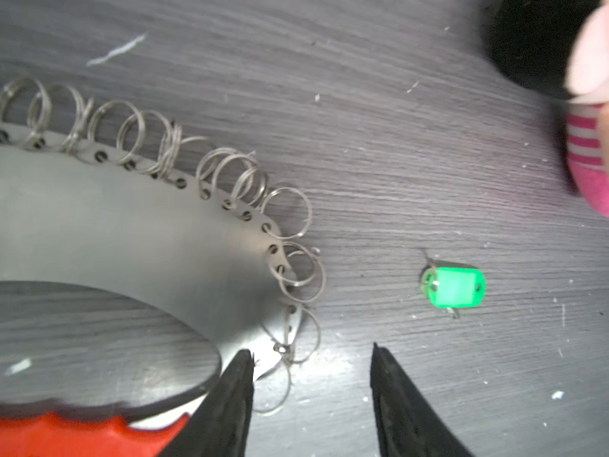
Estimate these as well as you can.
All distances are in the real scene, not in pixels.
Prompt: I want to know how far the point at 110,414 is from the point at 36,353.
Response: 36 millimeters.

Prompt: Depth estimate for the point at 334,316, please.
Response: 135 millimeters.

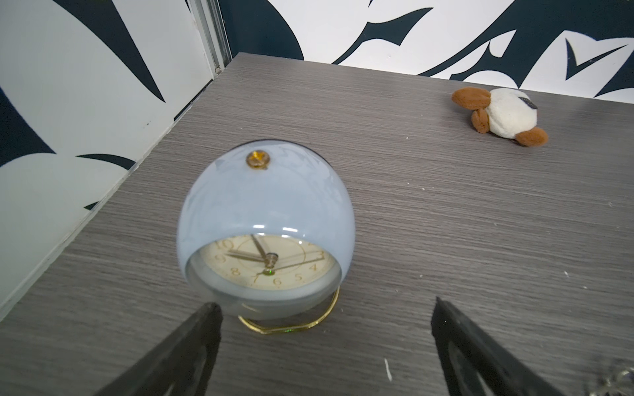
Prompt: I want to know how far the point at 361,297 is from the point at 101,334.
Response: 168 millimeters.

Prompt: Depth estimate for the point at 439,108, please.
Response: 312 millimeters.

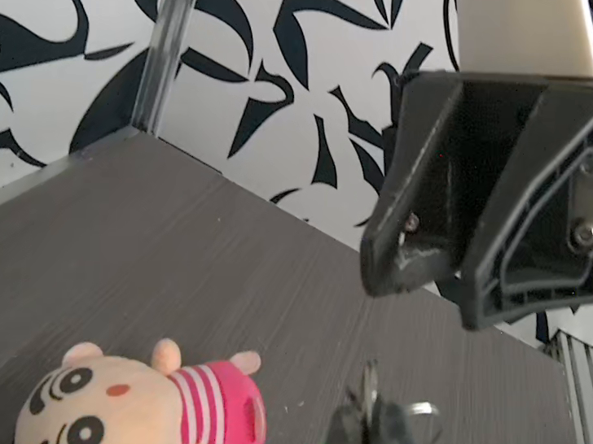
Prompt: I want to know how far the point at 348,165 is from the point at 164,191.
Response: 272 millimeters.

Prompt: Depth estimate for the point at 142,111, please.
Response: 899 millimeters.

